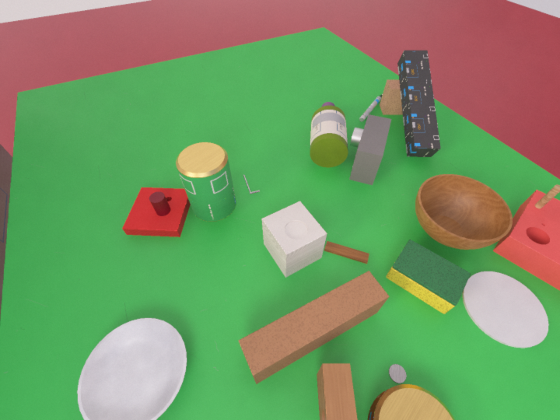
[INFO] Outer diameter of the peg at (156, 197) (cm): 2.3
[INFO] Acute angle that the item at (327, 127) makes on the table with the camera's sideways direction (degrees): 85
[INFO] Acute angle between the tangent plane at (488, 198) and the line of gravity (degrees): 10
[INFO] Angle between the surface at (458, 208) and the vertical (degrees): 45
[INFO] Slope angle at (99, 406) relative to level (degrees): 43
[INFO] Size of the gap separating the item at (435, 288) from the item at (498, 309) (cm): 0.7
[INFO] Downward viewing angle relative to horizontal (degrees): 51
